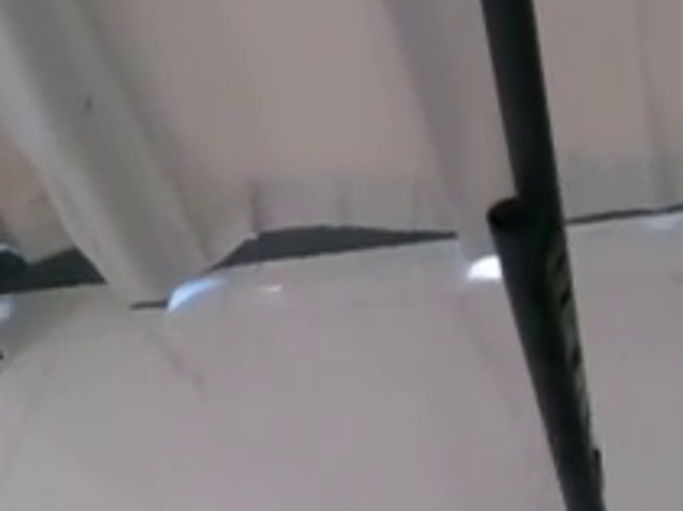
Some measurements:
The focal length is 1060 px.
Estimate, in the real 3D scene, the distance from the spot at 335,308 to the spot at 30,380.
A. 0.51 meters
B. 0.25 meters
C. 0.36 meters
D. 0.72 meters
A.
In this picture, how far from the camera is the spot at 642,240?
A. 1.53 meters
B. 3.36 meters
A.
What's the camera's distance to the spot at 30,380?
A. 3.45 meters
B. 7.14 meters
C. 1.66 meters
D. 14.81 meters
C.
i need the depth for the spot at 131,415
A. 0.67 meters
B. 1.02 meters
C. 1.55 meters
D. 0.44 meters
C.
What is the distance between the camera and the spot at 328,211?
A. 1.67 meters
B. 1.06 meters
A.
